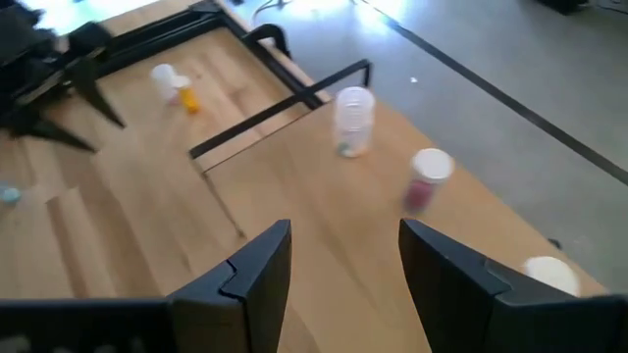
Euclidean distance to the pink bottle located at (427,177) from fingertips (inches) = 5
